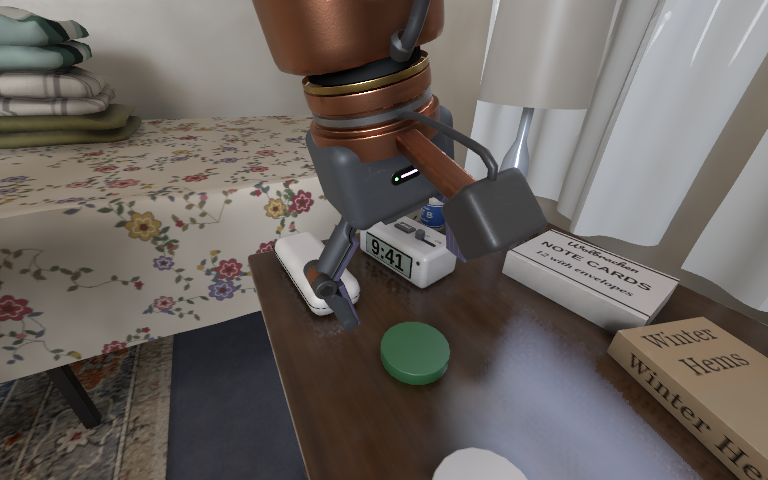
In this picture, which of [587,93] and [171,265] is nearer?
[587,93]

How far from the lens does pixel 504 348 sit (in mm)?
323

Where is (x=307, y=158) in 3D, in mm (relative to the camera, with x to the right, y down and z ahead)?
(-218, -233, 908)

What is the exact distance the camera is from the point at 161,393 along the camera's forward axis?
33.70 inches

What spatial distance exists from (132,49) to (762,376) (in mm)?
1950

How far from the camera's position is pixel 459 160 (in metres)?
1.192

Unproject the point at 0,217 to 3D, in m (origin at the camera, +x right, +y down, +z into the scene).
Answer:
(-0.624, -0.037, 0.517)

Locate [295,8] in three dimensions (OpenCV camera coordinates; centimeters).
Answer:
(-3.1, -8.1, 11.1)

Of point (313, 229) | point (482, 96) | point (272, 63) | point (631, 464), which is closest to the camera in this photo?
point (631, 464)

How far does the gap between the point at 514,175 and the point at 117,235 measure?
2.382 ft

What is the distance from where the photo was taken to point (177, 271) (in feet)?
2.210

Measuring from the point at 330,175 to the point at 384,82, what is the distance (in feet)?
0.169

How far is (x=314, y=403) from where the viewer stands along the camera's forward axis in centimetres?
26.3

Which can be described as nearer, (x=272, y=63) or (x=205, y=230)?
(x=205, y=230)

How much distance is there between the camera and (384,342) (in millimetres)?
305

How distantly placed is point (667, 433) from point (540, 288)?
177 mm

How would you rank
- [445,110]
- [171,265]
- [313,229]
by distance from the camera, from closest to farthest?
[445,110] < [171,265] < [313,229]

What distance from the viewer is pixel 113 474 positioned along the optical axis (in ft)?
2.258

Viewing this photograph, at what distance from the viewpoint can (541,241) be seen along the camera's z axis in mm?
453

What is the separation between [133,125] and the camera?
3.545 ft

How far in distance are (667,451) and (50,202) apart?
916 millimetres

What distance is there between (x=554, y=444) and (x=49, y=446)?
3.517 feet

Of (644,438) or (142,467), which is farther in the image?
(142,467)
